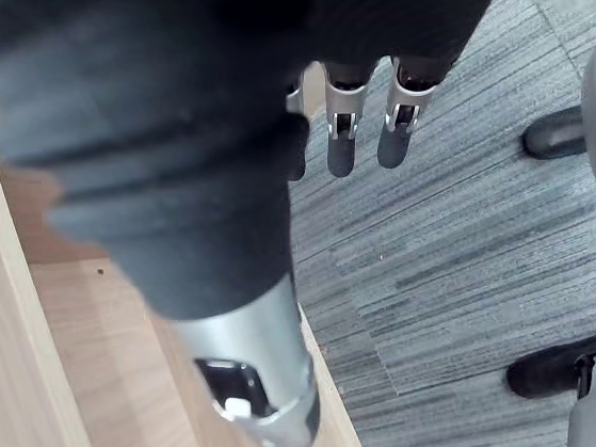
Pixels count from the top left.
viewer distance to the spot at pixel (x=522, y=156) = 0.514 m.
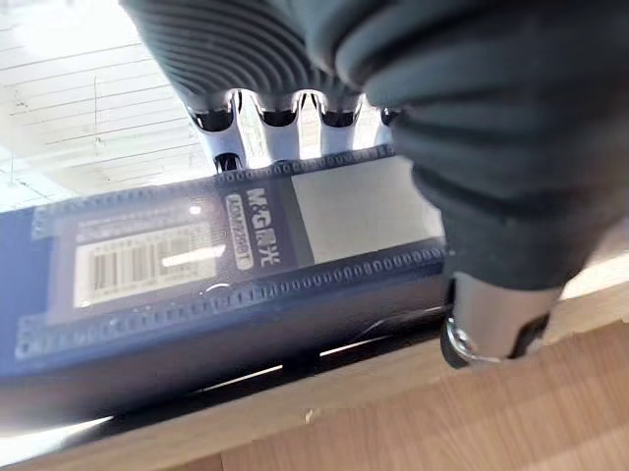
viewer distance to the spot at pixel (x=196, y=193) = 0.096 m.
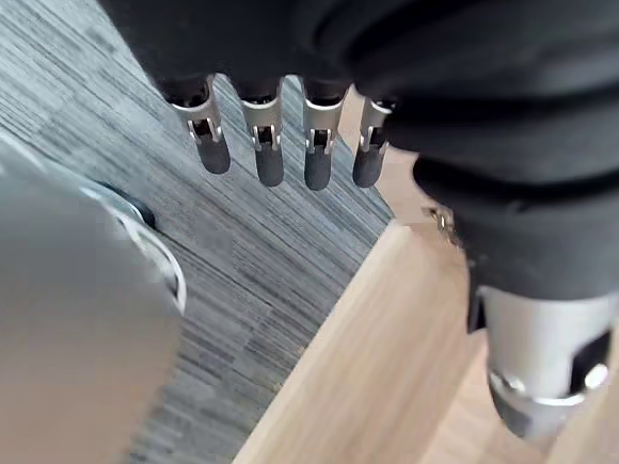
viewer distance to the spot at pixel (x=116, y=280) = 0.143 m.
